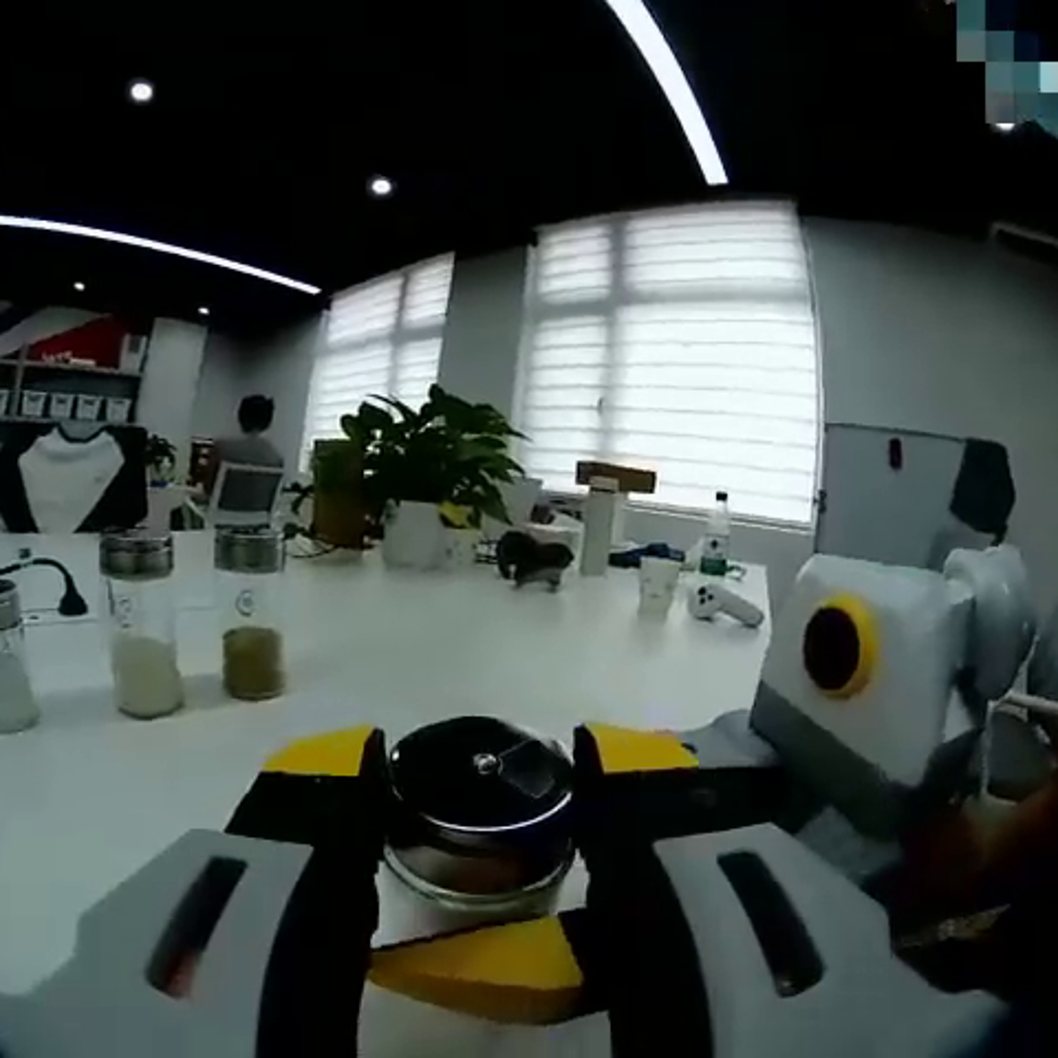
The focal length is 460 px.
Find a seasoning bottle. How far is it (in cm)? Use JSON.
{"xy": [139, 560], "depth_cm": 22.7}
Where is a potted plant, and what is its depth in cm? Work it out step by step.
Location: (437, 452)
Edges: (364, 493), (506, 452)
Size in pixels = sqrt((506 - 364)^2 + (493 - 452)^2) = 148 px
Real size ≈ 30.0 cm
Depth = focal length * real size / size in pixels = 460 * 30.0 / 148 = 93.2 cm
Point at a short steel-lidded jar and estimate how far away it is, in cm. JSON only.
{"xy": [481, 787], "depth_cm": 8.9}
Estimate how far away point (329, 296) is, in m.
3.978
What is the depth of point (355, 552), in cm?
101.7
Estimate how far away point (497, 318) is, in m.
2.748
